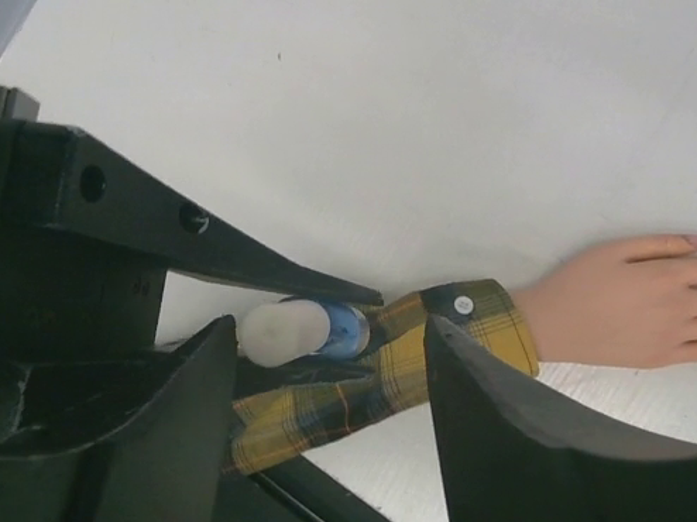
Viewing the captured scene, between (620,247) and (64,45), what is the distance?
21.43 inches

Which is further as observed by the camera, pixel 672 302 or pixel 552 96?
pixel 552 96

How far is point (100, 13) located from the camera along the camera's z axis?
543mm

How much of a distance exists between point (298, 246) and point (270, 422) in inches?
5.54

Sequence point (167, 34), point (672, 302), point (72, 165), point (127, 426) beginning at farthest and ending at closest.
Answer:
point (167, 34) → point (672, 302) → point (72, 165) → point (127, 426)

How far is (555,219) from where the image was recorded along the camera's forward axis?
1.324ft

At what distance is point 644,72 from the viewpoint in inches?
15.90

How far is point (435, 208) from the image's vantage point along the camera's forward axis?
42.7 cm

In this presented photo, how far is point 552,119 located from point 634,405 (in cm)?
21.2

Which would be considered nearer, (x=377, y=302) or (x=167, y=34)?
(x=377, y=302)

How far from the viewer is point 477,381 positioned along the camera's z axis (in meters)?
0.097

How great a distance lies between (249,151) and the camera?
0.475m

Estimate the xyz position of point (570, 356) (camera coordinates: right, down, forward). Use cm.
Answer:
(14.6, 6.2, 36.3)

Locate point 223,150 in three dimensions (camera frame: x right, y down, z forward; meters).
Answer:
(-0.110, -0.097, 0.481)

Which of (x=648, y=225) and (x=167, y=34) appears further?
(x=167, y=34)

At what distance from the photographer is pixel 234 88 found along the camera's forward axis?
488mm

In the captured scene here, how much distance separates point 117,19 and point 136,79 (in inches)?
2.90

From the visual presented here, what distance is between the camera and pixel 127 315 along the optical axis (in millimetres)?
161

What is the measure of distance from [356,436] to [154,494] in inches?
13.68

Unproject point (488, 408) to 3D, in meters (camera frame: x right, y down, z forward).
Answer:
(0.022, 0.023, 0.087)

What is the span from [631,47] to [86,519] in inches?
18.17

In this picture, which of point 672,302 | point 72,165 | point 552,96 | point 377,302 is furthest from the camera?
point 552,96

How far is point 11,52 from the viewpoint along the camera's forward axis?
22.22 inches
